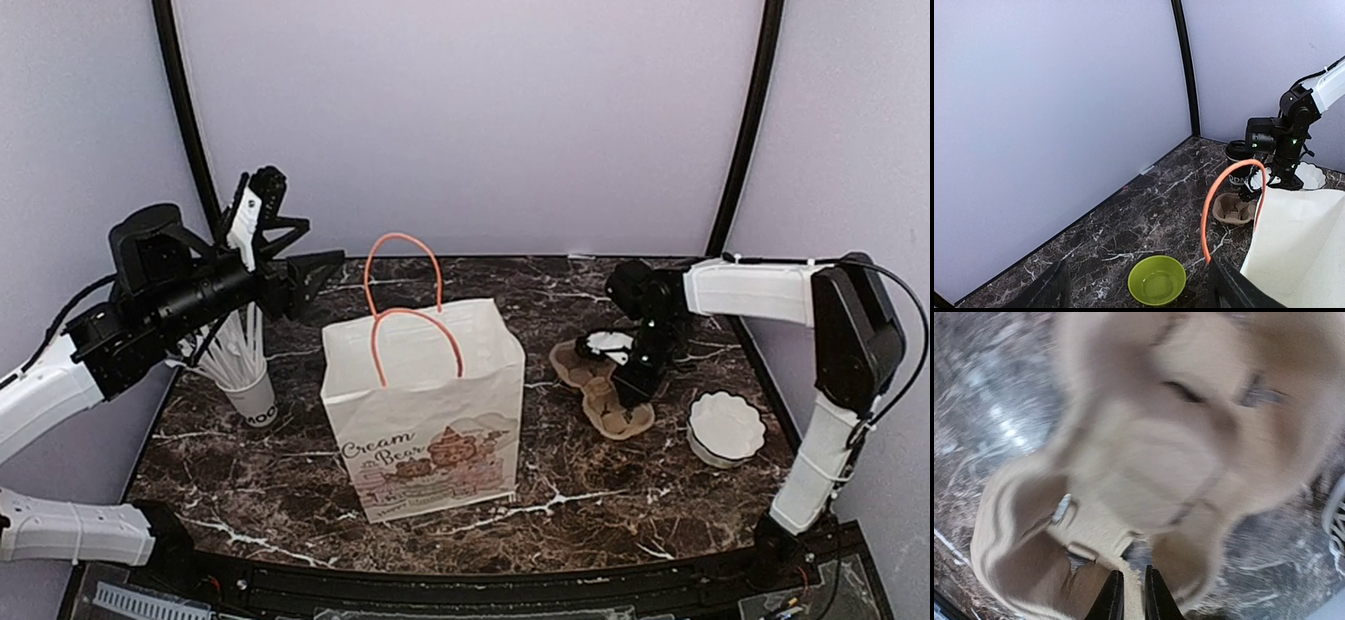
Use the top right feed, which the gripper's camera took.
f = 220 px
The lime-green bowl at (x=1157, y=279) is on the left or the right of the end effector? Reply in plain English. right
For the gripper to line up with the lime-green bowl at (x=1157, y=279), what vertical move in the gripper's frame is needed? Reply in plain English. Offset is 31.7 centimeters down.
